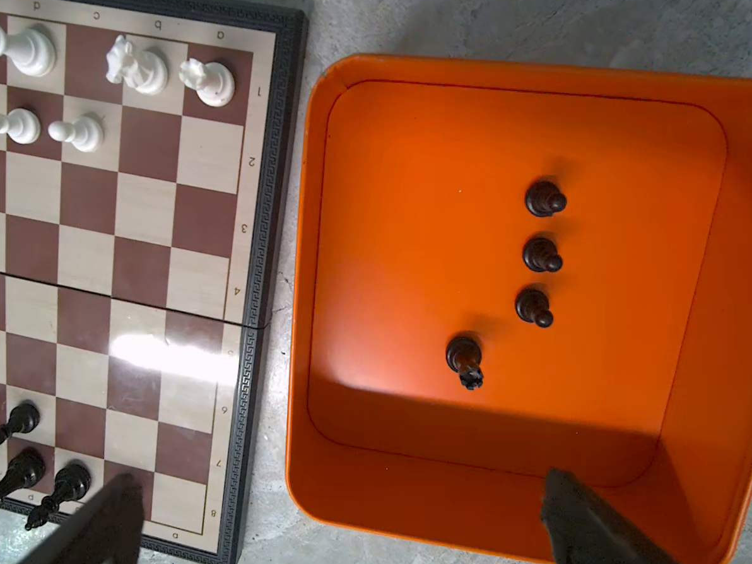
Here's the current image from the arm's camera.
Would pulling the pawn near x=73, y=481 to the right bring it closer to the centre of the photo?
Yes

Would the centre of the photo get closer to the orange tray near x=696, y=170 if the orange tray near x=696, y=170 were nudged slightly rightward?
No

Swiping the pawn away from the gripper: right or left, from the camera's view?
Left

